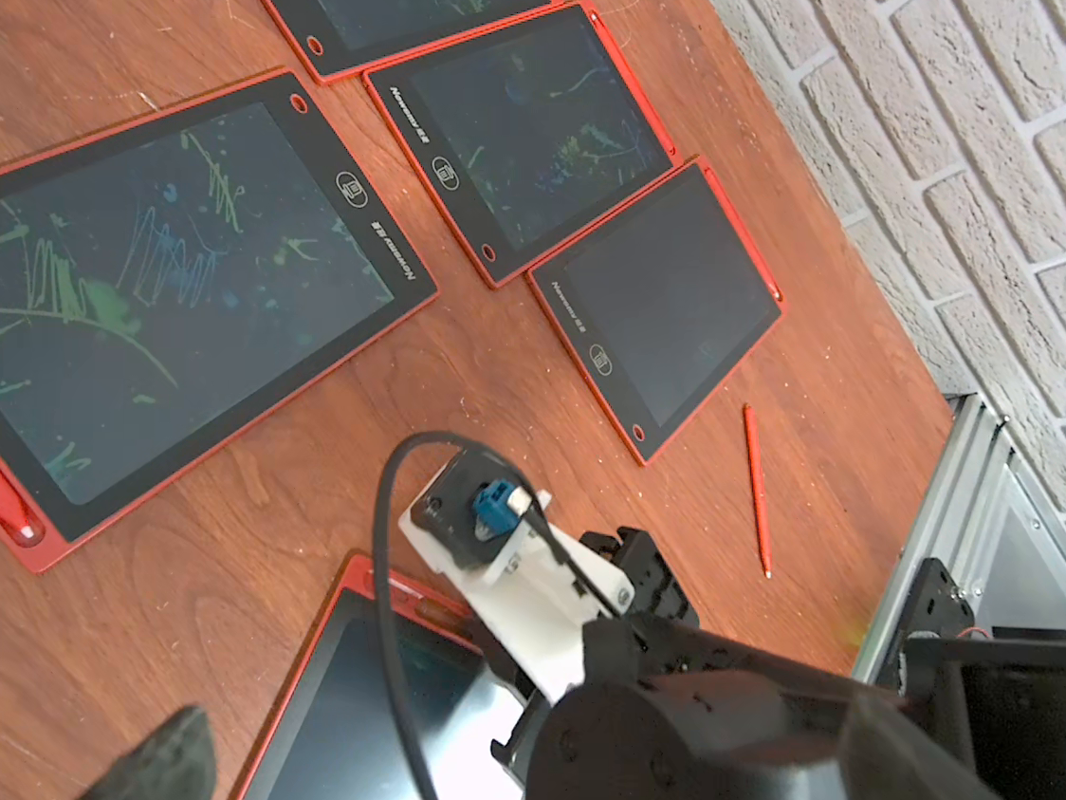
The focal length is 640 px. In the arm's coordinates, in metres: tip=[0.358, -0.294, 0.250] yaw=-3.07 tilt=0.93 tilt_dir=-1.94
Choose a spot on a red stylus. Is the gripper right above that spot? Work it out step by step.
Red stylus: at (758, 488)
Spot straight below the gripper: (280, 640)
Offset right in the picture ≈ 0.314 m
Offset up in the picture ≈ 0.084 m
Picture right, in the arm's axes = (cos(yaw), sin(yaw)) = (cos(-3.07), sin(-3.07)) = (-0.997, -0.072)
Picture up, in the arm's axes = (-sin(yaw), cos(yaw)) = (0.072, -0.997)
Move = offset right × picture right + offset up × picture up = 0.314 × (-0.997, -0.072) + 0.084 × (0.072, -0.997) = (-0.307, -0.106) m
Goal = tip + move = (0.358, -0.294) + (-0.307, -0.106) = (0.051, -0.400) m
Length of the move = √((-0.307)² + (-0.106)²) = 0.325 m
Lined up (within 0.02 m)? 0.325 ≥ 0.02, so no
